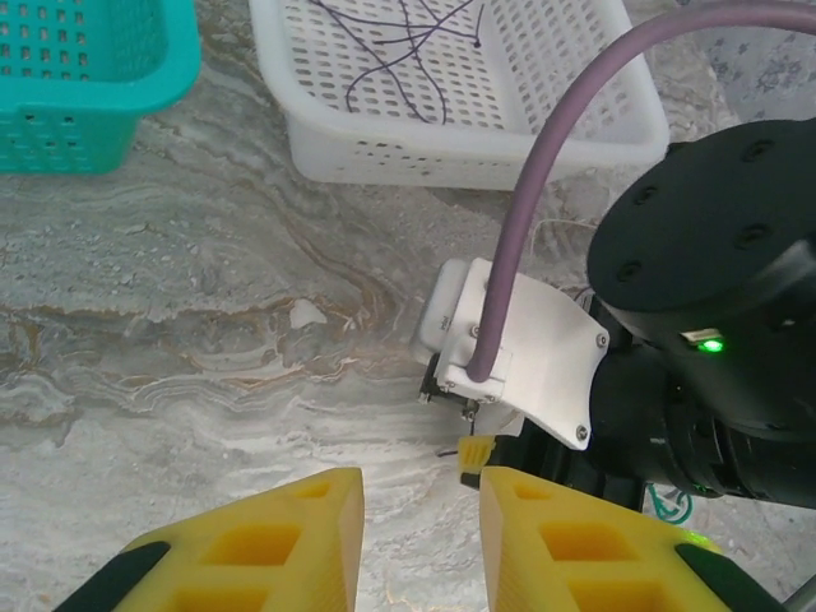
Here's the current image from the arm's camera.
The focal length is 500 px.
Needed: the hand-frame displacement taking the fingertips to the teal basket near 77,115. No need to be exact. It needs 13 centimeters left, 6 centimeters up and 12 centimeters forward.
